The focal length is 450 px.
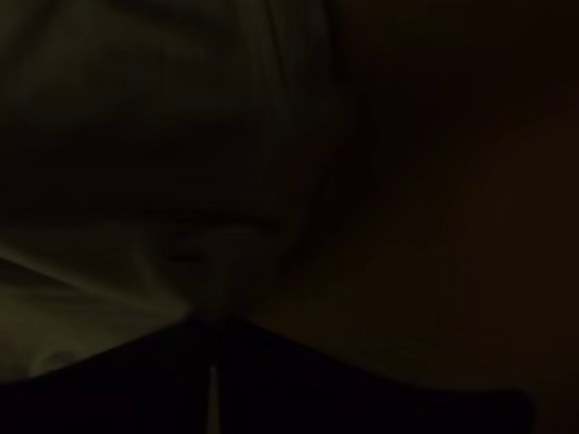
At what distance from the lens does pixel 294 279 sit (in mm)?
184

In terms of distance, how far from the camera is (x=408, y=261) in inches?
7.29

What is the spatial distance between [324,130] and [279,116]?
0.021 m

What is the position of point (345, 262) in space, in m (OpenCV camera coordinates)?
(0.023, 0.019, 0.185)

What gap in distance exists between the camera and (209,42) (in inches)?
5.09

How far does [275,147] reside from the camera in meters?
0.143

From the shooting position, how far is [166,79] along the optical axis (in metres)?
0.134

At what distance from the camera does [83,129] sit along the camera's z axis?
138mm

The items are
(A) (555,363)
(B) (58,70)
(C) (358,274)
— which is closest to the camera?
(B) (58,70)

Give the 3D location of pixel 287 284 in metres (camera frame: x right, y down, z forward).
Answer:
(-0.001, 0.028, 0.186)

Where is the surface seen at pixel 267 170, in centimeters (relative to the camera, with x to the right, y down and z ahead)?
(-0.7, -1.5, 14.6)

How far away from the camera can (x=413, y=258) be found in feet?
0.606

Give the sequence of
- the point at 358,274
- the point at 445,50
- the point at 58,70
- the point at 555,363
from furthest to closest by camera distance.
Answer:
the point at 555,363
the point at 358,274
the point at 445,50
the point at 58,70

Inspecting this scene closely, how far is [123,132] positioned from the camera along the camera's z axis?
0.140m

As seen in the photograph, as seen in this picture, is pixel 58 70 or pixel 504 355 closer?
pixel 58 70

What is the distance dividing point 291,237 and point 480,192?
0.268 ft

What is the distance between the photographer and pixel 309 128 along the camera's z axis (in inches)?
5.74

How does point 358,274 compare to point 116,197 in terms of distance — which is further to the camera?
point 358,274

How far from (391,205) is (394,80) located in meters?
0.048

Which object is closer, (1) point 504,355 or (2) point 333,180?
(2) point 333,180

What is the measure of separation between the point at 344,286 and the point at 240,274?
5.5cm

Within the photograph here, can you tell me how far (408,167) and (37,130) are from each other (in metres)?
0.137

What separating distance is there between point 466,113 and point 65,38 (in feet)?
0.479
